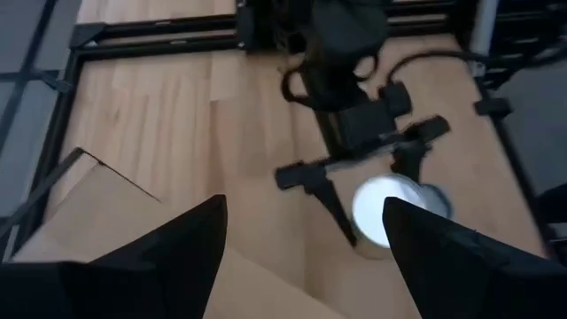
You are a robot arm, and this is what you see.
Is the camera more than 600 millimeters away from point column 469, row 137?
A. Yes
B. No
B
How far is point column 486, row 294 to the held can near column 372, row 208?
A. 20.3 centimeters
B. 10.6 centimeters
A
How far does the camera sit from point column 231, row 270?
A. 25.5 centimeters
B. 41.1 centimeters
A
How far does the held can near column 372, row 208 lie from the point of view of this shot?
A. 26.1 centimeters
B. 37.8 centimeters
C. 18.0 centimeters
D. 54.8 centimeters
A
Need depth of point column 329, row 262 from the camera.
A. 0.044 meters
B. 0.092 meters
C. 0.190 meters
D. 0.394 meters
D
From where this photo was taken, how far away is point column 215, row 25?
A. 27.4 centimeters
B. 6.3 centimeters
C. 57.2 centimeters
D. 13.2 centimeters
C
